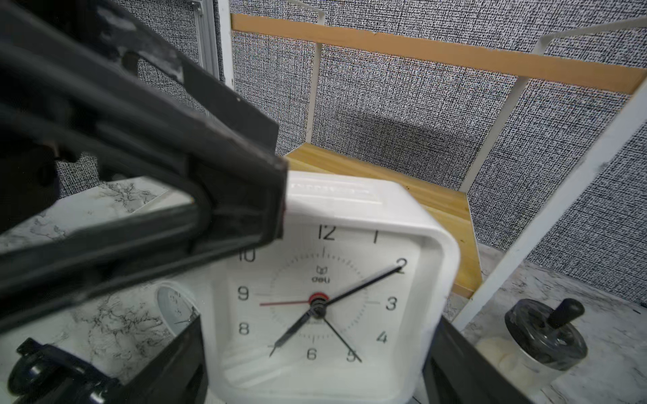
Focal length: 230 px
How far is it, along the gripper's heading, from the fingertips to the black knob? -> Around 0.099 m forward.
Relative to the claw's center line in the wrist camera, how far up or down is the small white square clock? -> Move 0.028 m up.
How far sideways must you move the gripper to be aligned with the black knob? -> Should be 0.261 m right.
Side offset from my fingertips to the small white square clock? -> Roughly 0.018 m right.
